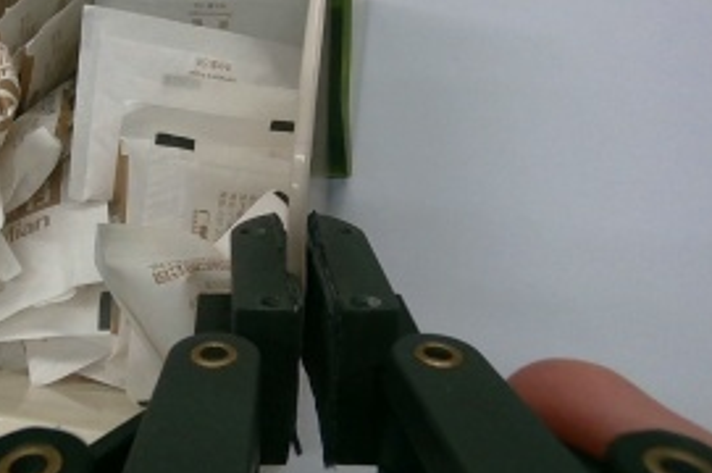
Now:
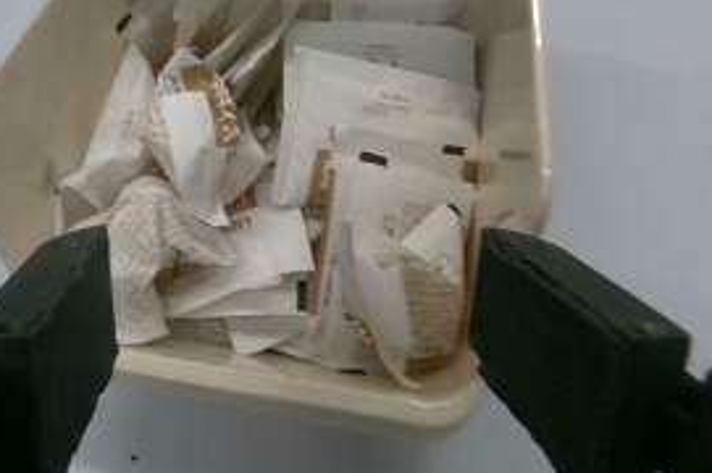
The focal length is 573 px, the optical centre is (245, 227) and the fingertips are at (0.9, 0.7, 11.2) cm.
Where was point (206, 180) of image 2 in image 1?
out of view
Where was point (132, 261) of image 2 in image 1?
out of view
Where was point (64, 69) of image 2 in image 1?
out of view
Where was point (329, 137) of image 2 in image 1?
[123, 117]
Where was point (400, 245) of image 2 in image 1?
[208, 247]
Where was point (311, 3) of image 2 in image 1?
out of view
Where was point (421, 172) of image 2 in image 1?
[245, 154]
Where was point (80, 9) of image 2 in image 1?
out of view
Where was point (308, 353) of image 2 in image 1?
[114, 379]
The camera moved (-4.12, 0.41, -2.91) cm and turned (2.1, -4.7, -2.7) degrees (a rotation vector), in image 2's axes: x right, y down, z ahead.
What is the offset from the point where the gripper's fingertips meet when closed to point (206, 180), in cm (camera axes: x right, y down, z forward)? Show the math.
In image 1: out of view, so can't triangulate
Estimated depth ≈ 16.8 cm
Right of the camera = (x − centre x) × depth / focal length = (206 − 245) × 16.8 / 573 = -1.1 cm
Down from the camera = (y − centre y) × depth / focal length = (180 − 227) × 16.8 / 573 = -1.4 cm
Offset = (right, down, depth) − fingertips = (-1.1, -1.4, 16.8) − (0.9, 0.7, 11.2) = (-2.0, -2.1, 5.6) cm
If I closed now, would that point be between the fingertips? no
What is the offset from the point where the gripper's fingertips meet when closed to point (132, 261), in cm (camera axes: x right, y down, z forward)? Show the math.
In image 1: out of view, so can't triangulate
Estimated depth ≈ 16.4 cm
Right of the camera = (x − centre x) × depth / focal length = (132 − 245) × 16.4 / 573 = -3.2 cm
Down from the camera = (y − centre y) × depth / focal length = (261 − 227) × 16.4 / 573 = 1.0 cm
Offset = (right, down, depth) − fingertips = (-3.2, 1.0, 16.4) − (0.9, 0.7, 11.2) = (-4.1, 0.3, 5.2) cm
If I closed now, would that point be between the fingertips? no
